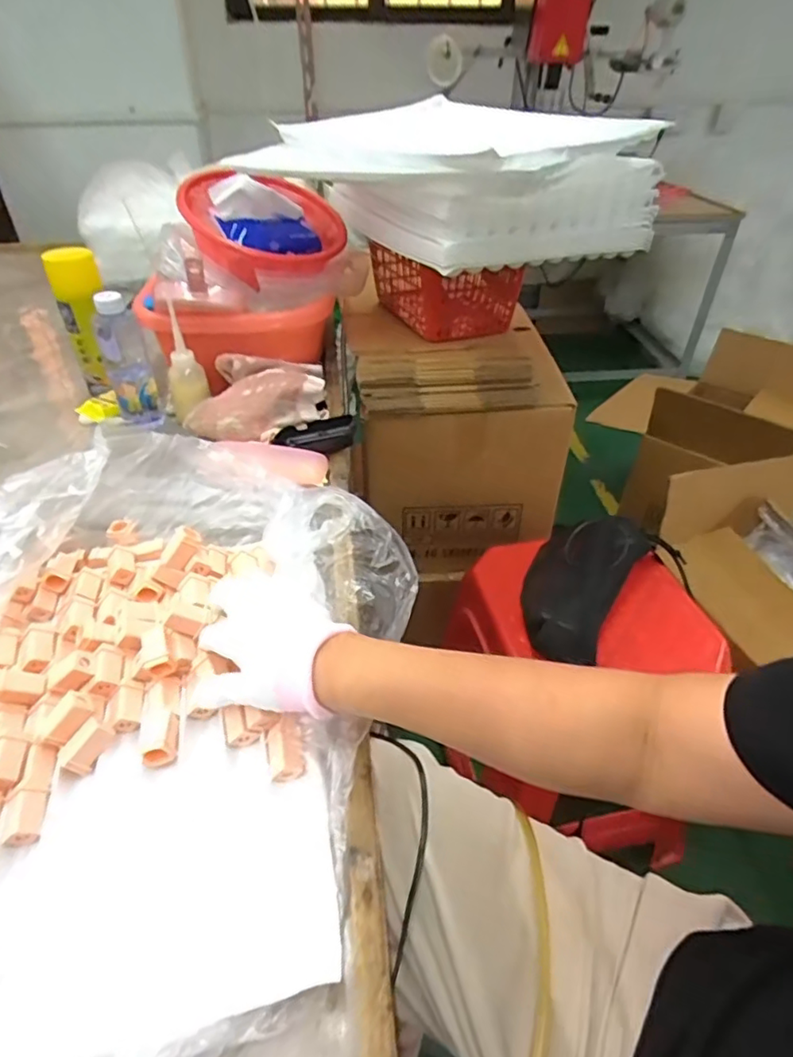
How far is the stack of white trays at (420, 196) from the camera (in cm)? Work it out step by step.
Edge pixels: (220, 161), (657, 208)
True span ≈ 56.0 cm
Span in the image = √((657 − 220)² + (208 − 161)²) = 440 px
Focal length ≈ 580 px
Depth = focal length × true span ÷ span in the image = 580 × 56.0 ÷ 440 = 73.8 cm
